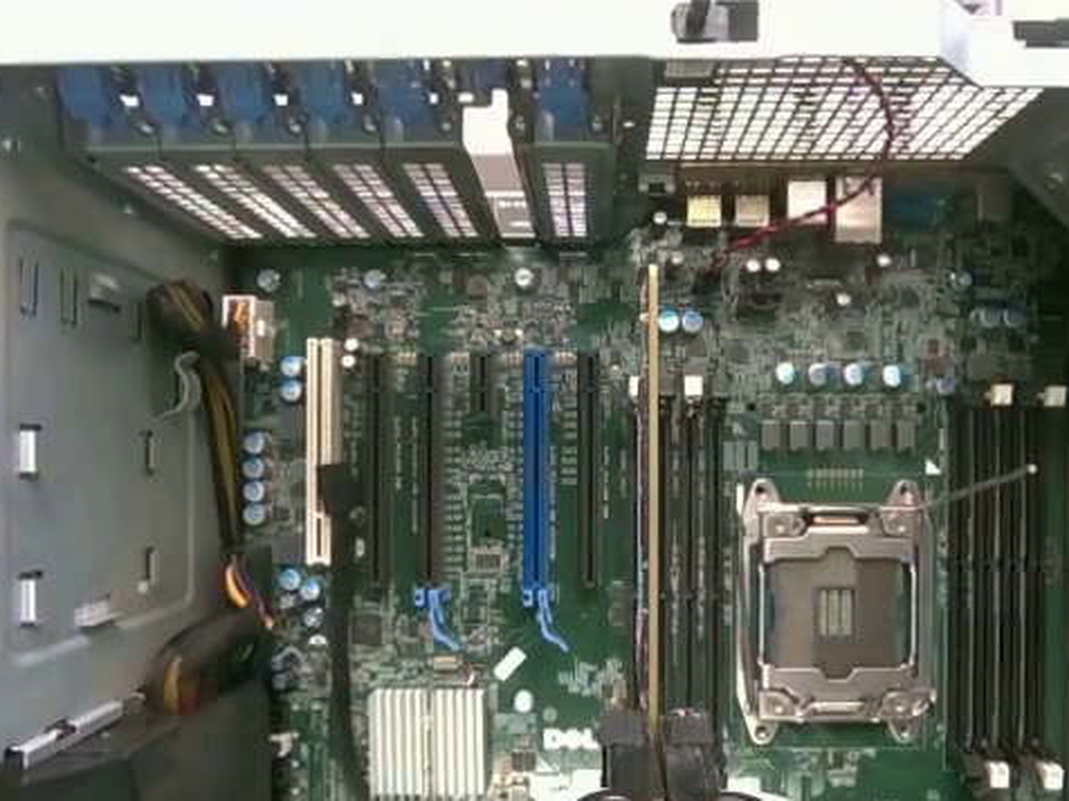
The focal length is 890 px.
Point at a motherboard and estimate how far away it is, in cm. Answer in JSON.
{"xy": [843, 452], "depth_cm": 34.4}
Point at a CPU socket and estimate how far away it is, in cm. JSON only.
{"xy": [836, 593], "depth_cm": 34.2}
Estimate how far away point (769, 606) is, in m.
0.342
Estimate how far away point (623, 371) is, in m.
0.346
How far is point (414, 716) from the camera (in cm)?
33.8
